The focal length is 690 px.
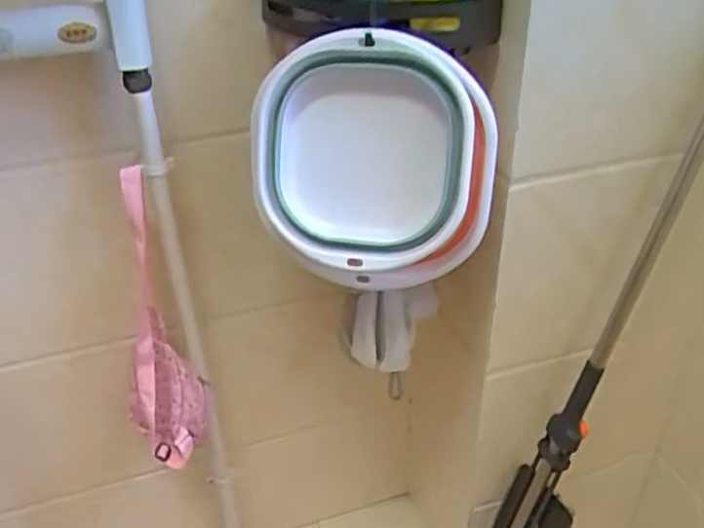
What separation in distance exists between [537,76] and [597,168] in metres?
0.15

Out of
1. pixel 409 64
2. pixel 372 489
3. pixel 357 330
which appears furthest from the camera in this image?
pixel 372 489

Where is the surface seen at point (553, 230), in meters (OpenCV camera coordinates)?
(0.239, -0.040, 0.821)

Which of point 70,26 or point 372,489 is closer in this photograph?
point 70,26

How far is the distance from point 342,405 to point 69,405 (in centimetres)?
45.4

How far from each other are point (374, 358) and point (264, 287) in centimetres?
21.2

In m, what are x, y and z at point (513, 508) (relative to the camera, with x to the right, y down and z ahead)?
(0.252, 0.381, 1.079)

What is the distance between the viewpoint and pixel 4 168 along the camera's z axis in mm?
851

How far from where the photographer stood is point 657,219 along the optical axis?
82.3cm

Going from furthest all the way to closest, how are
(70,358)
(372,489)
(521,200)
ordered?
(372,489) > (70,358) > (521,200)

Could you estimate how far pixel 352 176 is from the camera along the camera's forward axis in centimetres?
78.3

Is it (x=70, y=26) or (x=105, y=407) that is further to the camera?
(x=105, y=407)

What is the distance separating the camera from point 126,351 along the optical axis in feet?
3.40

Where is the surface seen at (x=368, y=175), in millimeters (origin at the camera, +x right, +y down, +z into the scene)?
(18, -100, 785)

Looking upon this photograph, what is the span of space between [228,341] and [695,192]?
2.272 ft

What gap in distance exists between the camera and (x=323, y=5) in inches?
27.17

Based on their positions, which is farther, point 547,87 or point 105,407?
point 105,407

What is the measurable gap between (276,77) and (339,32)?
85mm

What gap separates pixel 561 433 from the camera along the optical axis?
0.96 m

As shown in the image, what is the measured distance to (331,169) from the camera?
30.15 inches

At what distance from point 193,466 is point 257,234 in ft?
1.39

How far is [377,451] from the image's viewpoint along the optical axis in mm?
1329

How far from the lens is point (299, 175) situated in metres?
0.76
